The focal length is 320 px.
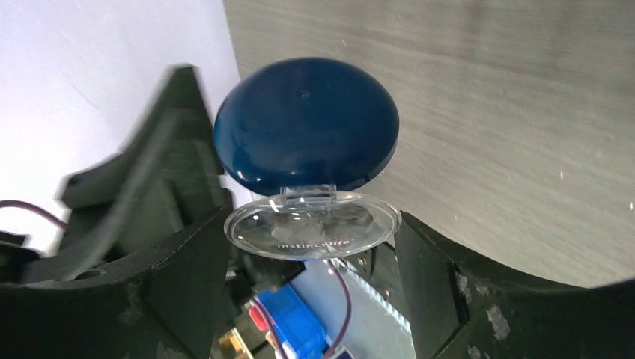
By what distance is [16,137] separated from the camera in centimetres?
46.0

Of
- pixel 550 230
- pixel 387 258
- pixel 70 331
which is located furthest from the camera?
pixel 387 258

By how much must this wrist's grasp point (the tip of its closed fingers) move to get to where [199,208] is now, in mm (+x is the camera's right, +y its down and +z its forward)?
(-56, -3, 10)

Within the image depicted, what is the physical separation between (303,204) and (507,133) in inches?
6.56

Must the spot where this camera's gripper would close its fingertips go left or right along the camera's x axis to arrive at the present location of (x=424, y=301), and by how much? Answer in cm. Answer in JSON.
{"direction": "right", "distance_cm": 3.7}

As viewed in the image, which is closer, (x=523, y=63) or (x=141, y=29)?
(x=523, y=63)

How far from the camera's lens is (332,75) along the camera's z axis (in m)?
0.126

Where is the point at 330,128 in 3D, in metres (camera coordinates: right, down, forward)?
(0.004, -0.018, 0.114)

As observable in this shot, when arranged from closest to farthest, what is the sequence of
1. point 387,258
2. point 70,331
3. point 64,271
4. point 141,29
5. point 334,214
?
1. point 70,331
2. point 334,214
3. point 64,271
4. point 387,258
5. point 141,29

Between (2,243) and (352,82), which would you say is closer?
(352,82)

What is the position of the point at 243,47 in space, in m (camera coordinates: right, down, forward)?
(-0.112, -0.197, 0.476)

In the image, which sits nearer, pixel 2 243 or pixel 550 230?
pixel 2 243

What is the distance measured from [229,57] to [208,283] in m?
0.556

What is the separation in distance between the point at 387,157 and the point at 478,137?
0.469 feet

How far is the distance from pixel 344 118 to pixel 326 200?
30 millimetres

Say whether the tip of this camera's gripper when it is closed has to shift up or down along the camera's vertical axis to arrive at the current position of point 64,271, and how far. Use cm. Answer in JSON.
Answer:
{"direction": "down", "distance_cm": 2.6}

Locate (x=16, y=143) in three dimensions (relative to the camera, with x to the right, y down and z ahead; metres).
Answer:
(-0.437, -0.054, 0.462)

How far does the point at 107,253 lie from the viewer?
15.0 cm

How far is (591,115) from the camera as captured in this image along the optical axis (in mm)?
170

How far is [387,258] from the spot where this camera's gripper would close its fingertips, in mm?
275

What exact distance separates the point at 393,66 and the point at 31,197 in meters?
0.582

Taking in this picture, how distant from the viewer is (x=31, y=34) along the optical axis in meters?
0.418

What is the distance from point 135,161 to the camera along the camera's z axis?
0.180 metres

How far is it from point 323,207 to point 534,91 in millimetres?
155

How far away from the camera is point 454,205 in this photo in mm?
276

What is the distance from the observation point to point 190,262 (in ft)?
0.326

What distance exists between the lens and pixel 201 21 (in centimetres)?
53.2
